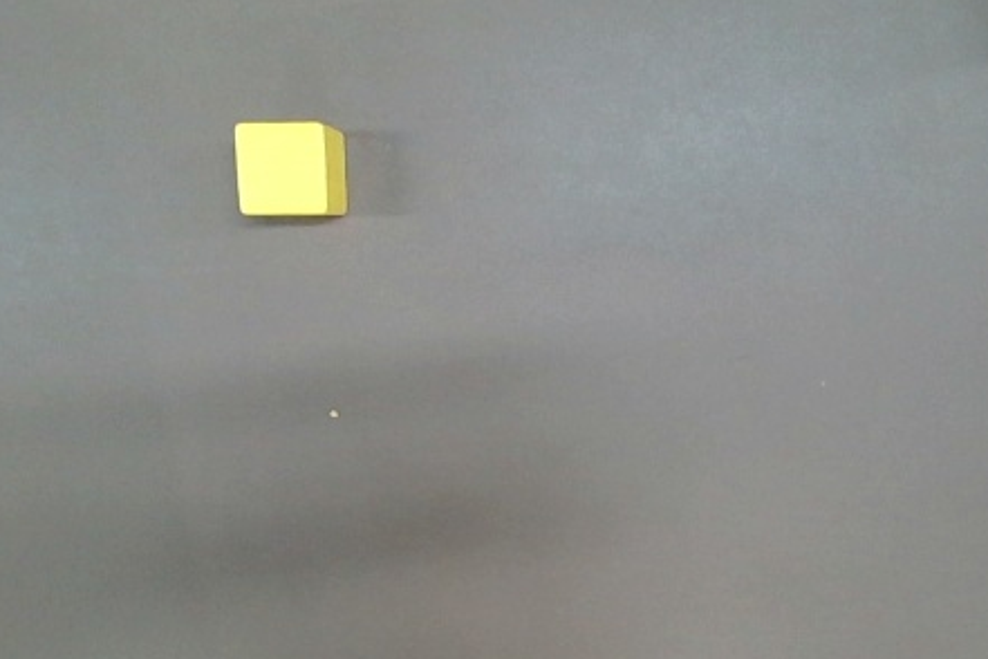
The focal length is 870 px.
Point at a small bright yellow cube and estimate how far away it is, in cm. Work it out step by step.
Position in the image: (290, 160)
Opposite edges: (238, 169), (343, 169)
Size in the image = 343 - 238 = 105 px
Actual size: about 5.7 cm
Distance = focal length * actual size / size in the image = 870 * 5.7 / 105 = 47.2 cm
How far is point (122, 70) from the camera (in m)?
0.51
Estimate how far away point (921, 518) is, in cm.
56.6
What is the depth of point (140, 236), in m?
0.53
